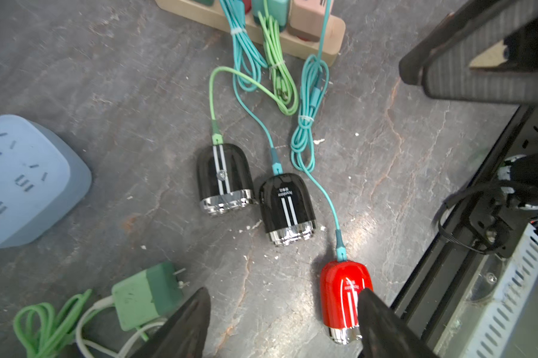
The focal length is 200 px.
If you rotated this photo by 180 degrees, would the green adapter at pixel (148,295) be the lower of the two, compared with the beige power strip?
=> No.
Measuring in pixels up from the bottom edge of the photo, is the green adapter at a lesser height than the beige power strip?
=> Yes.
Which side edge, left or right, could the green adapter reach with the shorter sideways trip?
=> Left.
